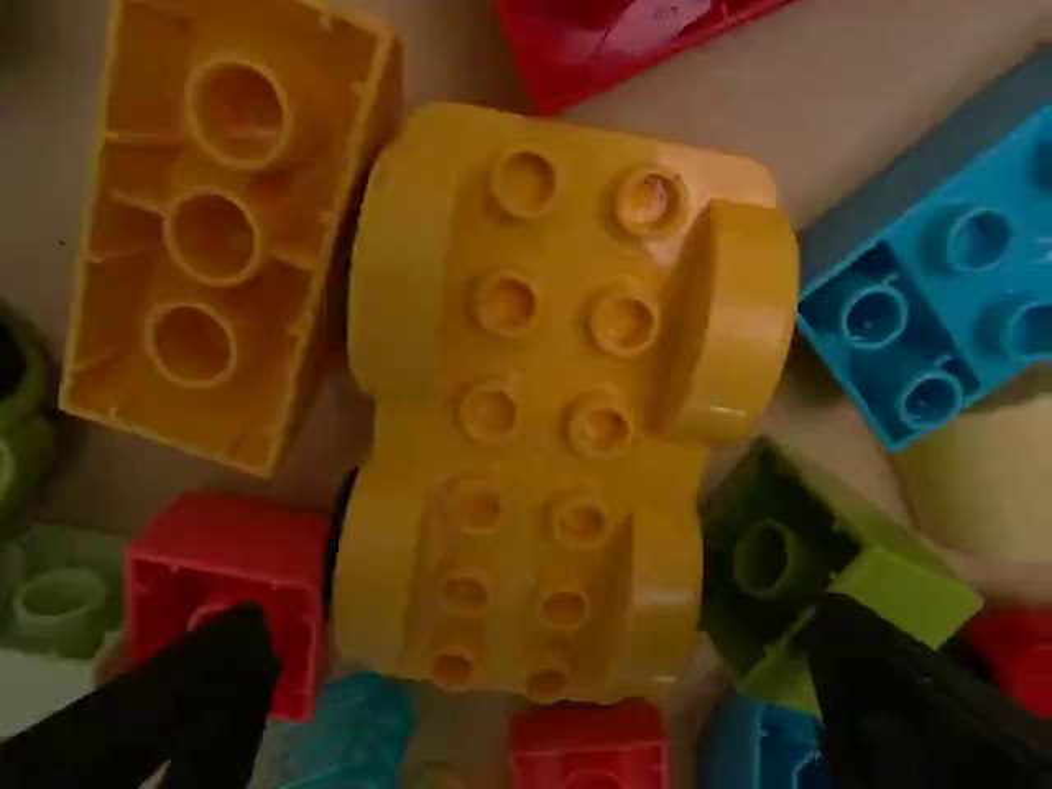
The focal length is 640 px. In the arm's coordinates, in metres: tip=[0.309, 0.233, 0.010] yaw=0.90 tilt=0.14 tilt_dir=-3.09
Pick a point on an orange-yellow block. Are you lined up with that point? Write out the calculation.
Orange-yellow block: pixel (212, 229)
Where the gripper would land: (545, 613)
Error right in the image: about -0.047 m
Error up in the image: about 0.057 m
Image right, in the arm's axes = (cos(yaw), sin(yaw)) = (cos(0.90), sin(0.90)) = (0.622, 0.783)
Image up, in the arm's axes = (-sin(yaw), cos(yaw)) = (-0.783, 0.622)
Move = error right * image right + error up * image up = -0.047 * (0.622, 0.783) + 0.057 * (-0.783, 0.622) = (-0.074, -0.001) m
New position = tip + move = (0.309, 0.233) + (-0.074, -0.001) = (0.235, 0.232) m
Distance to move = sqrt((-0.074)^2 + (-0.001)^2) = 0.074 m
Lined up (within 0.02 m)? 0.074 >= 0.02, so no
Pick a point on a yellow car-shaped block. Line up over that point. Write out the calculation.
Yellow car-shaped block: pixel (536, 395)
Where the gripper would land: (545, 613)
Error right in the image: about -0.002 m
Error up in the image: about 0.034 m
Image right, in the arm's axes = (cos(yaw), sin(yaw)) = (cos(0.90), sin(0.90)) = (0.622, 0.783)
Image up, in the arm's axes = (-sin(yaw), cos(yaw)) = (-0.783, 0.622)
Move = error right * image right + error up * image up = -0.002 * (0.622, 0.783) + 0.034 * (-0.783, 0.622) = (-0.028, 0.020) m
New position = tip + move = (0.309, 0.233) + (-0.028, 0.020) = (0.281, 0.253) m
Distance to move = sqrt((-0.028)^2 + 0.020^2) = 0.034 m
Lined up before the move (within 0.02 m)? 0.034 >= 0.02, so no
